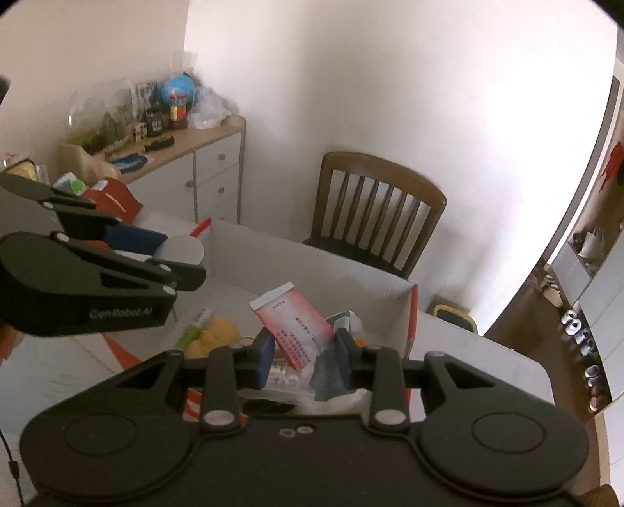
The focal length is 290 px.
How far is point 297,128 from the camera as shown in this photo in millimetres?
966

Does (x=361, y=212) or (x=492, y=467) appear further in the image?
(x=361, y=212)

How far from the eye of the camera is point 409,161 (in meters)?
0.90

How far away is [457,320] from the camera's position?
112.4 centimetres

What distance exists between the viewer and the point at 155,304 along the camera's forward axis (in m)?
0.11

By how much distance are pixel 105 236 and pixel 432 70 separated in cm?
95.9

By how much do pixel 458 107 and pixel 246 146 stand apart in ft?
2.62

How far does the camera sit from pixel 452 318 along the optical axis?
3.701ft

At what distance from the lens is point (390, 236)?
3.396 feet

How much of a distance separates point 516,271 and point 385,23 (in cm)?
104.3

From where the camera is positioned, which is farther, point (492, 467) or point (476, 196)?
point (476, 196)

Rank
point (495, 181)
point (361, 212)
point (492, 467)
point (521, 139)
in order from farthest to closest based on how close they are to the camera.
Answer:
point (361, 212)
point (495, 181)
point (521, 139)
point (492, 467)

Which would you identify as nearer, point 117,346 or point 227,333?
point 117,346

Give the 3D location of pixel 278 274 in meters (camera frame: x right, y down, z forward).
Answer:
(-0.036, 0.009, 0.378)

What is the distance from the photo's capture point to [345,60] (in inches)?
30.14

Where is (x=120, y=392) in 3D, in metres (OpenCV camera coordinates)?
(-0.047, 0.032, 0.058)

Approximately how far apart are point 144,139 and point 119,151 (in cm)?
12.4

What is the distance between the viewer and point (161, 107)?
2.747 feet

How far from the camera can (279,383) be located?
0.792 feet

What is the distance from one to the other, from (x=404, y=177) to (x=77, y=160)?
994 mm

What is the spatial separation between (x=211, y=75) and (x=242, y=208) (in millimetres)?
601

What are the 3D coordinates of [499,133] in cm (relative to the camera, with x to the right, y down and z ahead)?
(63.3, -43.9, 71.9)

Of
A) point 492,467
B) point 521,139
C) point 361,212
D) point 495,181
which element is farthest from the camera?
point 361,212
